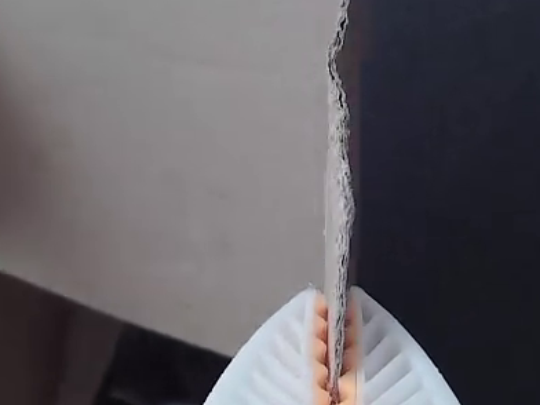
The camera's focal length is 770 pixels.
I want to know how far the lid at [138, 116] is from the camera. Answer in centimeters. 19.9 centimeters.
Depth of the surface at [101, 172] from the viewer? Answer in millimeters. 212 millimeters.
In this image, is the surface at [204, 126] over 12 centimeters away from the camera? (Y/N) Y.
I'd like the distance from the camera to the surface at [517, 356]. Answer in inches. 10.6 inches.
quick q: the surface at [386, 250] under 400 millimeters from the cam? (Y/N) Y.
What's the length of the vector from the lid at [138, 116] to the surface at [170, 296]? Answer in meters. 0.054 meters.
